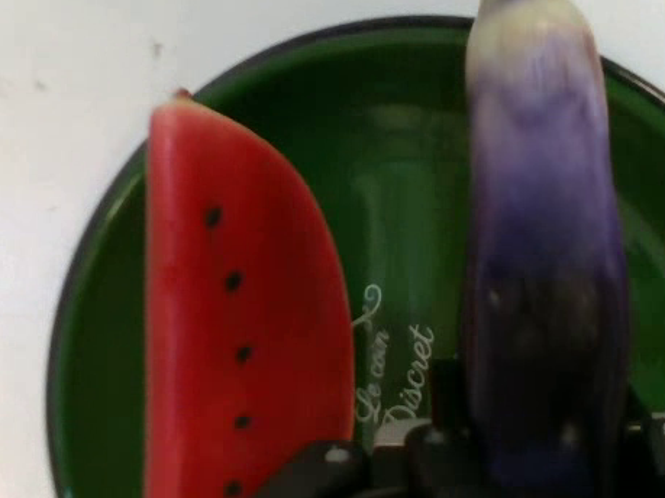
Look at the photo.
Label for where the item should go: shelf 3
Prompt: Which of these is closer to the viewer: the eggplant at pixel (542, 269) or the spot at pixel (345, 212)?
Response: the eggplant at pixel (542, 269)

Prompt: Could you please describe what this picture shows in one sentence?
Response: A red watermelon slice and a purple eggplant are seen over a green plate with white lettering, with dark gripper parts at the bottom edge.

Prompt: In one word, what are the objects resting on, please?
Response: Plate

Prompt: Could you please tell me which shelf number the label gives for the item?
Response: The label gives shelf 3.

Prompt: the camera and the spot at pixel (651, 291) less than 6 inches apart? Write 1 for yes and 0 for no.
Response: 0

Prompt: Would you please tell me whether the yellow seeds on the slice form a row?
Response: The seeds do form a row, but they are black rather than yellow.

